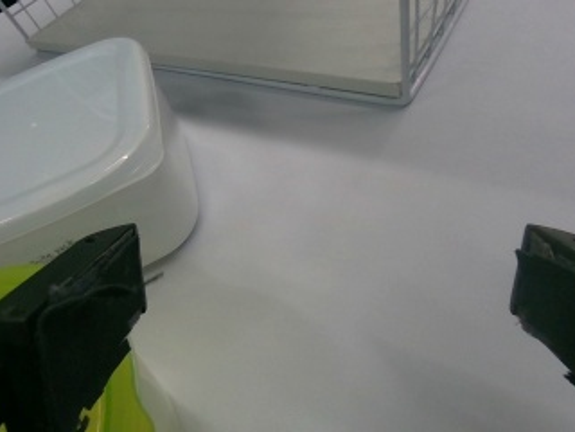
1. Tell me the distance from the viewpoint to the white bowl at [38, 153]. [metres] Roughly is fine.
Depth: 0.17 metres.
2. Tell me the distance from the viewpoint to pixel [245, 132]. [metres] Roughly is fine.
Depth: 0.24 metres.
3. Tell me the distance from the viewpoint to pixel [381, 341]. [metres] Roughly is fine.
Depth: 0.15 metres.
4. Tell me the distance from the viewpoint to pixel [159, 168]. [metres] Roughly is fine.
Depth: 0.16 metres.
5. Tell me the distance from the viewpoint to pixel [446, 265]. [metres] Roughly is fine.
Depth: 0.16 metres.
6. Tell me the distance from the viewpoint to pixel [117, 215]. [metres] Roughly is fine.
Depth: 0.16 metres.
